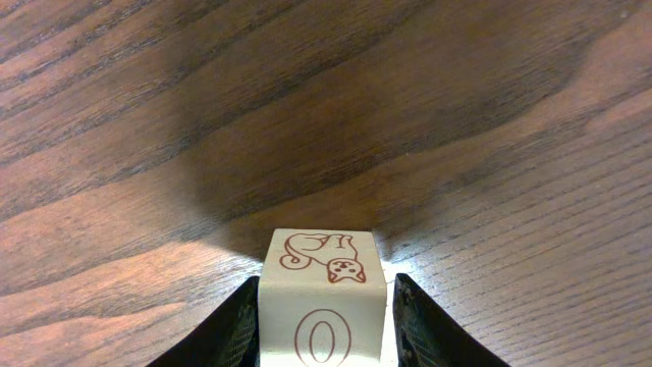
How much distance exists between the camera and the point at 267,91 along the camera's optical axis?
0.091 m

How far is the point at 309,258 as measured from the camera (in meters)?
0.089

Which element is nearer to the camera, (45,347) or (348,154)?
(348,154)

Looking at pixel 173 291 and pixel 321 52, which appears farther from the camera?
pixel 173 291

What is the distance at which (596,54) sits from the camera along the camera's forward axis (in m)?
0.087

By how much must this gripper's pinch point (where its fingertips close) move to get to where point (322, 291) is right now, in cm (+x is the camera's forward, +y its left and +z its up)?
(-1.7, 0.0, 0.9)

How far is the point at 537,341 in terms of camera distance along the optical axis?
116 millimetres

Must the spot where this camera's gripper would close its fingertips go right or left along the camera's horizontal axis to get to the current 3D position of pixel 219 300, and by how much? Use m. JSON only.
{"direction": "left", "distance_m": 0.035}

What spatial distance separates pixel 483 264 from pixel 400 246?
0.092 feet

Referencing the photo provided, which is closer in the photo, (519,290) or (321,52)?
(321,52)

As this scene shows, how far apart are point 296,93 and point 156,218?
0.059 meters

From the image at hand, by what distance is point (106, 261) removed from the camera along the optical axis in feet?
0.354

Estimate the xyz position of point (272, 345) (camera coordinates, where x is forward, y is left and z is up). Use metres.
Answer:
(0.080, 0.012, -0.040)

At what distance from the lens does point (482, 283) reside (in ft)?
0.357

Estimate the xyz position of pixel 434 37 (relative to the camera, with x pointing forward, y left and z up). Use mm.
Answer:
(86, -29, 38)

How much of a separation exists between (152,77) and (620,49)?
12.5 cm

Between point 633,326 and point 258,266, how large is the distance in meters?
0.130

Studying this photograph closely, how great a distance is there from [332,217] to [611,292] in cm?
9.7

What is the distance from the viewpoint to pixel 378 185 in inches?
3.89

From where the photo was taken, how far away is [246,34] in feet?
0.283

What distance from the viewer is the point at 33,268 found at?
109mm

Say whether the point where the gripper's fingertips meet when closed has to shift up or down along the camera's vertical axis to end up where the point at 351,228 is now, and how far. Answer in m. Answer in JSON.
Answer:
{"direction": "up", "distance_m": 0.020}

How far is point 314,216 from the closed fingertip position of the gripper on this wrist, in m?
0.025

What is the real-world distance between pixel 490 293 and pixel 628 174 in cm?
5.4

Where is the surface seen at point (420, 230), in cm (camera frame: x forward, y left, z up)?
(10.3, -3.0, -1.5)
